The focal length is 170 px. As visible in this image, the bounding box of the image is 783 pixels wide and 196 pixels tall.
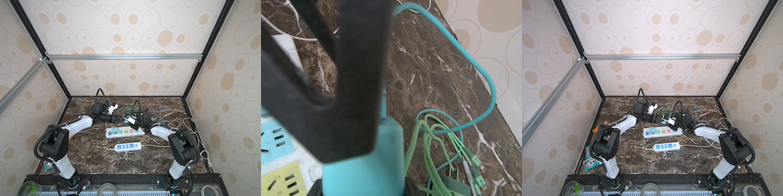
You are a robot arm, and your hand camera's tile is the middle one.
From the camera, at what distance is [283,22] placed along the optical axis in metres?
0.220

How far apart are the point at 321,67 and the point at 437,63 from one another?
23.6cm

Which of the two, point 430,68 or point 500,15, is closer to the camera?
point 430,68

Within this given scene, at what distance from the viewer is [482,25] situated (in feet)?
1.428

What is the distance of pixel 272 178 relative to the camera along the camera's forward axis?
13.0cm

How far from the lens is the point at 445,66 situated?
36.9cm

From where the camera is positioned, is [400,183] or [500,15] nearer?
[400,183]

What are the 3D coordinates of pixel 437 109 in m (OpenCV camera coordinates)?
(0.076, 0.019, 0.306)

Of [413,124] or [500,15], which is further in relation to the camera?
[500,15]

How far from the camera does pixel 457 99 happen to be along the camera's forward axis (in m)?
0.344

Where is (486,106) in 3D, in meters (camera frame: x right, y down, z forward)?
(0.190, 0.015, 0.381)

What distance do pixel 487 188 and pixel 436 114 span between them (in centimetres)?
12.8

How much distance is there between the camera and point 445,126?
0.979 feet

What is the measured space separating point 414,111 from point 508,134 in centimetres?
22.4

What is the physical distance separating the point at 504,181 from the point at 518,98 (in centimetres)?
18.1

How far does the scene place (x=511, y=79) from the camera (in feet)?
1.358

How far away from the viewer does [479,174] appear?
290 millimetres

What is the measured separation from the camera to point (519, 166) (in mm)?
354

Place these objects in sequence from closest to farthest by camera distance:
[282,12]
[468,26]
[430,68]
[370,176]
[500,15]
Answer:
1. [370,176]
2. [282,12]
3. [430,68]
4. [500,15]
5. [468,26]

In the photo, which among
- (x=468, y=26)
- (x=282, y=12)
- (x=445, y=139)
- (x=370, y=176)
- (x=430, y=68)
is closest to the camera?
(x=370, y=176)

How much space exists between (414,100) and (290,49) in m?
0.199

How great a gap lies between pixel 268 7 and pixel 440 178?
33.7 centimetres

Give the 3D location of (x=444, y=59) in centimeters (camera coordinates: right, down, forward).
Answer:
(10.9, -7.7, 37.7)
